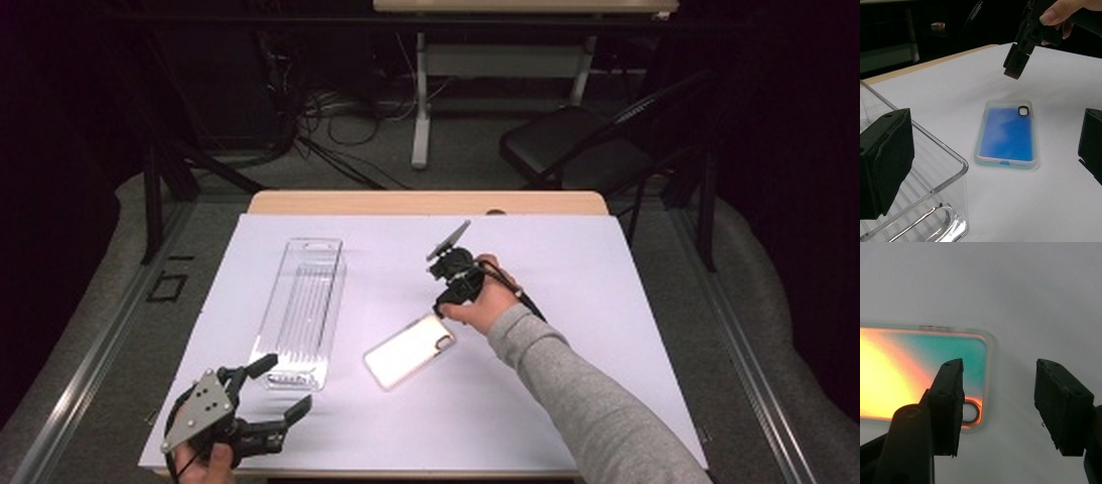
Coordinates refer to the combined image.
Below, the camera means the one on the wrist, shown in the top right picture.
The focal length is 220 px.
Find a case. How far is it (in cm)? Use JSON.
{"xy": [1007, 135], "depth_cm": 30.3}
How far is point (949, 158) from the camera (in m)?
0.168
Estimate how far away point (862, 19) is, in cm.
175.7
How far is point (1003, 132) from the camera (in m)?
0.307
